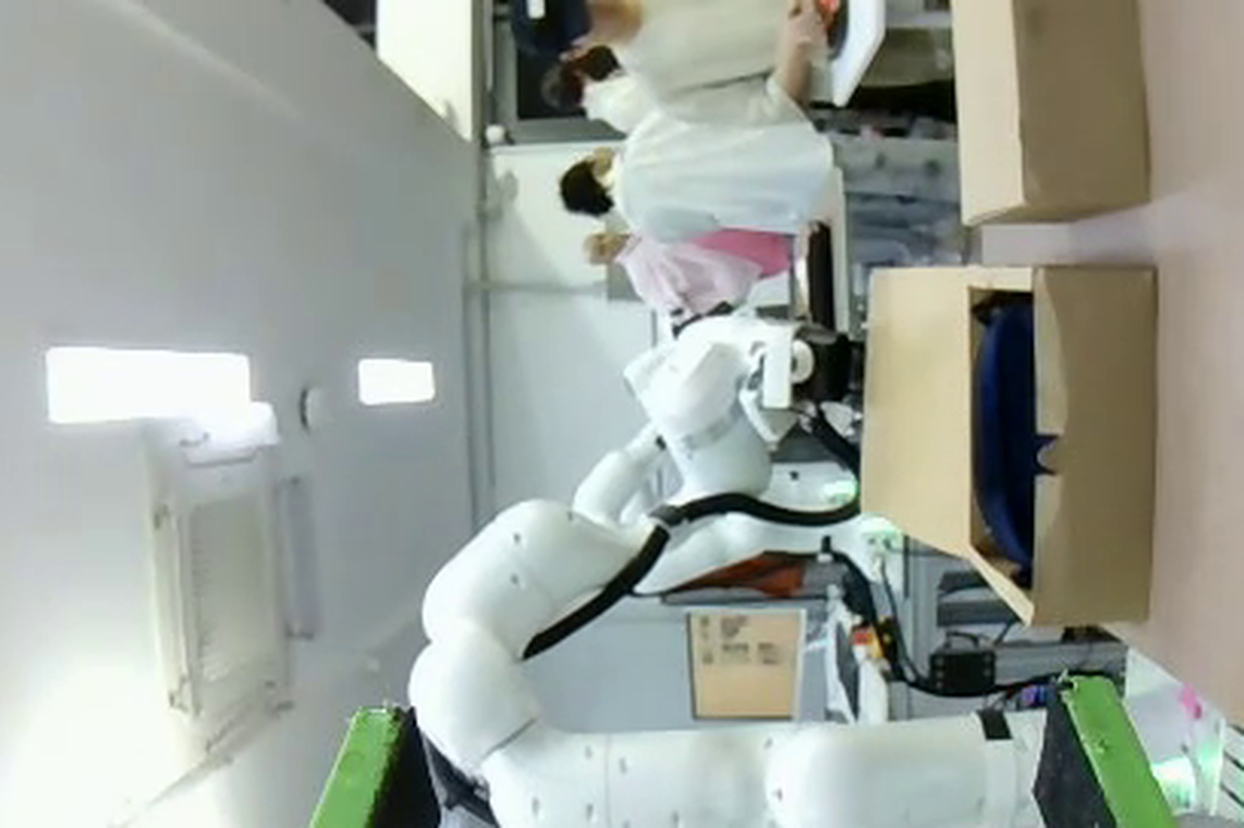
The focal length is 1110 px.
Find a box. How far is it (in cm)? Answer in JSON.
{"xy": [1096, 315], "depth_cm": 68.0}
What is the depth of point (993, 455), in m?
0.81
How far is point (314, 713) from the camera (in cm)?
360.6
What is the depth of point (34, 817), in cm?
203.6
